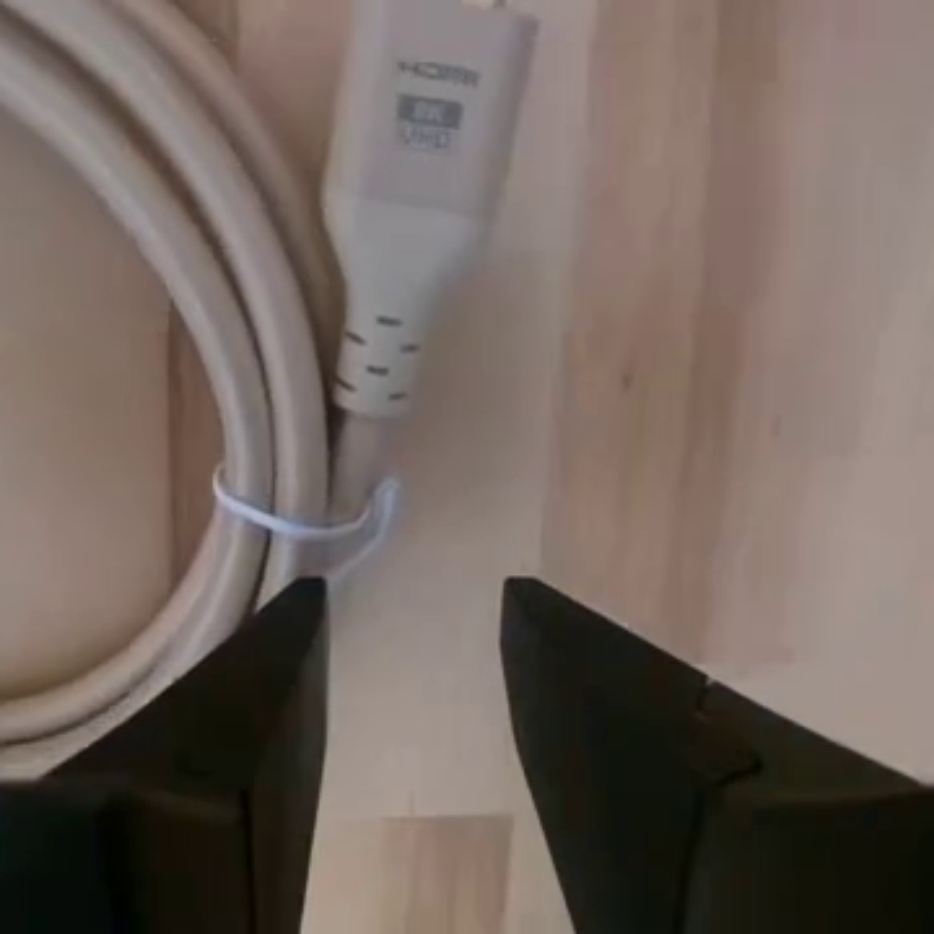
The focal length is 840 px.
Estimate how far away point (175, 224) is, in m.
0.10
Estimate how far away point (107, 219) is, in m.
0.11
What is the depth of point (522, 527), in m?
0.13
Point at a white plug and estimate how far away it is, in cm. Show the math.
Pixel: (437, 50)
Edge pixels: (326, 190), (486, 222)
Size in pixels = √((486 − 326)² + (222 − 190)²) = 163 px
True size ≈ 1.9 cm
Distance from the camera = focal length × true size / size in pixels = 840 × 1.9 / 163 = 9.8 cm
